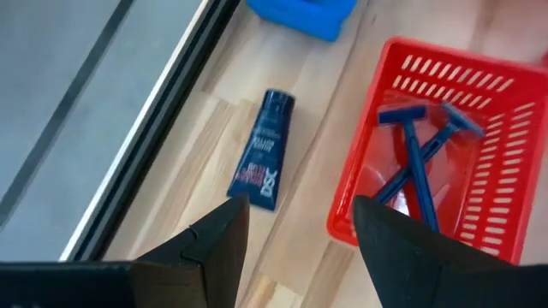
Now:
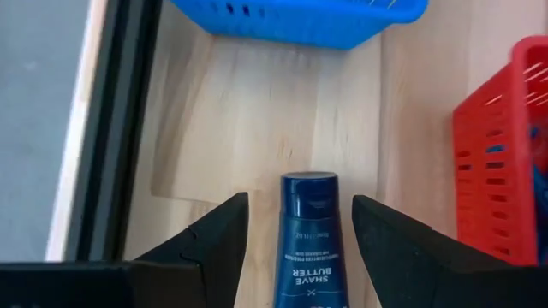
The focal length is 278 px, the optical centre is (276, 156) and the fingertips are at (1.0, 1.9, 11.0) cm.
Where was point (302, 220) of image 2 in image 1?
[268, 111]
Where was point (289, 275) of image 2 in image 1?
[252, 141]
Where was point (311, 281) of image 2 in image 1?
[262, 146]
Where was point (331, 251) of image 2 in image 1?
[277, 133]
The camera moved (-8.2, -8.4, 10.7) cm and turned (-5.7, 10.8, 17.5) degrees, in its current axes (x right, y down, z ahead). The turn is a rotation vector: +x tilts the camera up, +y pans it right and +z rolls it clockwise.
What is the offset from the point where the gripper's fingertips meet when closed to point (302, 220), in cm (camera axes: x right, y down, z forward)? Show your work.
Match in image 1: (268, 111)
Lens distortion: small
Without the rotation = (268, 111) rotated by (5.7, -10.8, -17.5) degrees = (196, 94)
Parallax in y = 94 - 220 = -126 px
Pixels from centre = 94 - 156 = -62 px
Depth = (focal length × move down - pixels from centre × move ahead) / parallax = (278 × (-8.4) - (-62) × 10.7) / (-126) = (-2335.2 - (-663.4)) / (-126) = -1671.8 / (-126) = 13.3 cm
Right of the camera = (x - centre x) × depth / focal length = (302 - 276) × 13.3 / 278 = 1.2 cm
Down from the camera = (y - centre y) × depth / focal length = (220 - 156) × 13.3 / 278 = 3.1 cm
Offset = (right, down, depth) - fingertips = (1.2, 3.1, 13.3) - (1.0, 1.9, 11.0) = (0.2, 1.2, 2.3) cm
Between the fingers? no
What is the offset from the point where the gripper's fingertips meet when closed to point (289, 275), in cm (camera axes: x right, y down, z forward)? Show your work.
Match in image 1: (252, 141)
Lens distortion: small
Without the rotation = (252, 141) rotated by (5.7, -10.8, -17.5) degrees = (190, 129)
Parallax in y = 129 - 275 = -146 px
Pixels from centre = 129 - 156 = -27 px
Depth = (focal length × move down - pixels from centre × move ahead) / parallax = (278 × (-8.4) - (-27) × 10.7) / (-146) = (-2335.2 - (-288.9)) / (-146) = -2046.3 / (-146) = 14.0 cm
Right of the camera = (x - centre x) × depth / focal length = (289 - 276) × 14.0 / 278 = 0.7 cm
Down from the camera = (y - centre y) × depth / focal length = (275 - 156) × 14.0 / 278 = 6.0 cm
Offset = (right, down, depth) - fingertips = (0.7, 6.0, 14.0) - (1.0, 1.9, 11.0) = (-0.3, 4.1, 3.0) cm
Between the fingers? no
